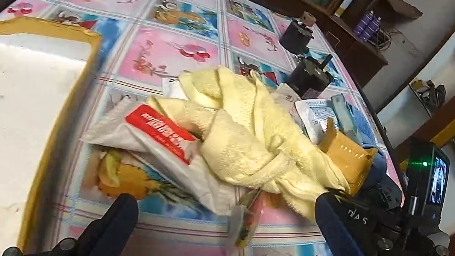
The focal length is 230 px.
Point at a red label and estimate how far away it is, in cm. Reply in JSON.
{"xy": [162, 132], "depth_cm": 17.4}
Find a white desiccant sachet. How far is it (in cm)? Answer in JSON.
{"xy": [316, 113], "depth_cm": 26.9}
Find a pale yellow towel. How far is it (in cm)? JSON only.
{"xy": [256, 139], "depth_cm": 20.3}
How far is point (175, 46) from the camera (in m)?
0.313
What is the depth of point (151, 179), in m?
0.187
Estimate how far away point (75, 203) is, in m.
0.145
